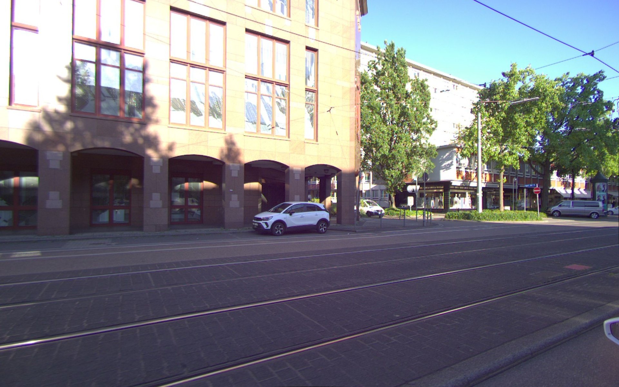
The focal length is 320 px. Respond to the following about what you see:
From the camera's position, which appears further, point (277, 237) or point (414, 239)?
point (277, 237)

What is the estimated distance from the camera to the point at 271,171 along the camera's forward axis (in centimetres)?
2313

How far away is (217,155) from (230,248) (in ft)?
27.0

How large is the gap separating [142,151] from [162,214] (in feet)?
9.61

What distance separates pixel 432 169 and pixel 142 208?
34.1m

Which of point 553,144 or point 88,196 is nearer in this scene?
point 88,196

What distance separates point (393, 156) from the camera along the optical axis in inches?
1447

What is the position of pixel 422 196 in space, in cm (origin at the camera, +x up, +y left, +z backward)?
(-14, -1537, -4399)

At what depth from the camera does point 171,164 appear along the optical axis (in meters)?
17.8

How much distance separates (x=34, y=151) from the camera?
14820mm

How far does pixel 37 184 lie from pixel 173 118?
7.13m

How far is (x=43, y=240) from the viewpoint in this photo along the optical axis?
35.3ft

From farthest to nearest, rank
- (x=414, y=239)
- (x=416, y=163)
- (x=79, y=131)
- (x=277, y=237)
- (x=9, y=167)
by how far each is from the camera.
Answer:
1. (x=416, y=163)
2. (x=9, y=167)
3. (x=79, y=131)
4. (x=277, y=237)
5. (x=414, y=239)

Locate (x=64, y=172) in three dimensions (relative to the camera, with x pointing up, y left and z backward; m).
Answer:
(0.94, 10.14, -13.02)

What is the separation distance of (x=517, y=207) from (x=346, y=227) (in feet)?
91.4

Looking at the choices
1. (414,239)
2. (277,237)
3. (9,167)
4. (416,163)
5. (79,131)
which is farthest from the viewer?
(416,163)

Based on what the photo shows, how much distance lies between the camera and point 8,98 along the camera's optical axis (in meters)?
12.2

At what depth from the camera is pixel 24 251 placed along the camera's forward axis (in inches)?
329

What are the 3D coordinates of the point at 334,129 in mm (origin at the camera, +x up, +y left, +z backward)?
(3980, -1397, -19913)

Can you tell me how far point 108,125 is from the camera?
13739 mm

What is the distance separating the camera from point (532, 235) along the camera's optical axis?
40.8 feet

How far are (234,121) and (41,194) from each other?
8613 millimetres

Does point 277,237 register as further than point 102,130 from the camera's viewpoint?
No
